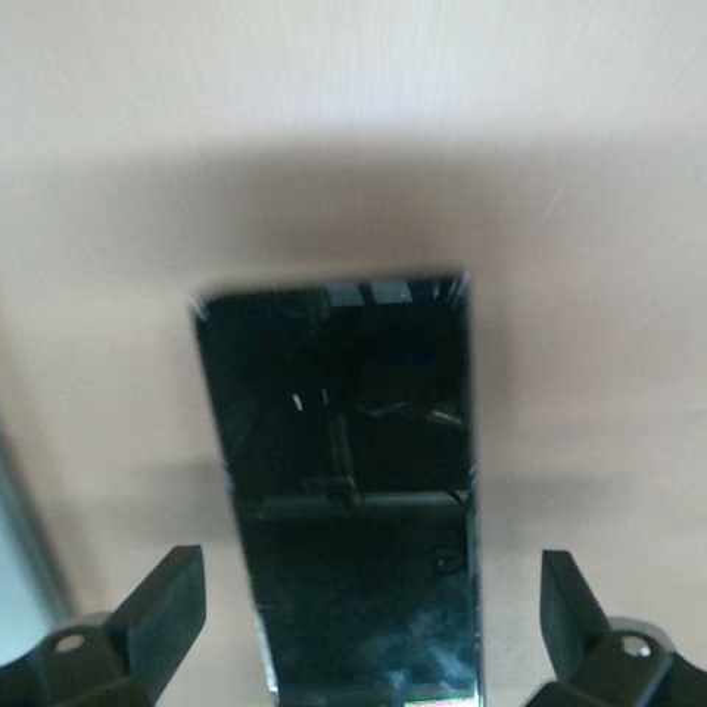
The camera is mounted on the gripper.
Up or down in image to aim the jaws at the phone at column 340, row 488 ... up
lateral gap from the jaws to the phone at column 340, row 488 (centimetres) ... 0.9 to the left
